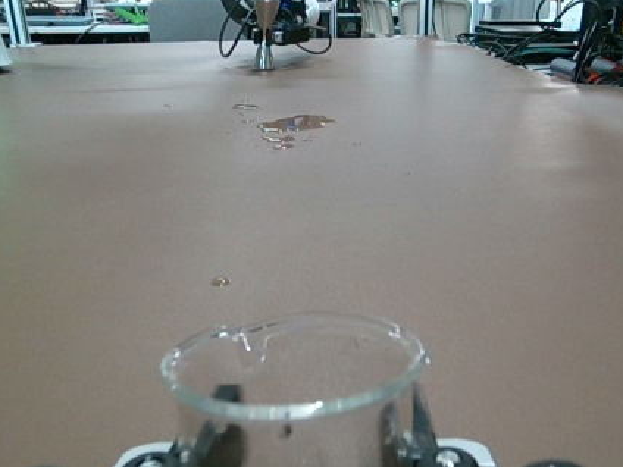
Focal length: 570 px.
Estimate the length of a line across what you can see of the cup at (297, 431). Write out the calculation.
Real size: about 5.2 cm
Endpoints: (179, 431), (415, 431)
Size in the image = 415 - 179 = 236 px
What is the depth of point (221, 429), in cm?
11.3
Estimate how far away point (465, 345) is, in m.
0.230
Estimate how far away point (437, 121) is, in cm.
62.4
